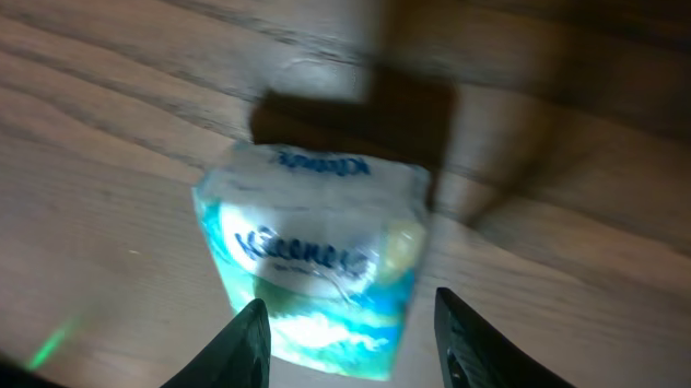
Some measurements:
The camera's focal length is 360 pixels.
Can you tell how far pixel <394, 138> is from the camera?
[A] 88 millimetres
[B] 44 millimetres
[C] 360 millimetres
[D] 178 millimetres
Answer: [A]
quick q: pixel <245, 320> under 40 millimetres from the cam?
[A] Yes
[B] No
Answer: [B]
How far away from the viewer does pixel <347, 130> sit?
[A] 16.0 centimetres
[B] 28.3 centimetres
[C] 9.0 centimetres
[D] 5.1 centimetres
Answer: [C]
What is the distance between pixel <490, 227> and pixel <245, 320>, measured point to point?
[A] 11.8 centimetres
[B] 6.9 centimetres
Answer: [B]
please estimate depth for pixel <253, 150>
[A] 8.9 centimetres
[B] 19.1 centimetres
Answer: [A]
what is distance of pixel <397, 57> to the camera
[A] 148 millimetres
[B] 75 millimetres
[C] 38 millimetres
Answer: [B]
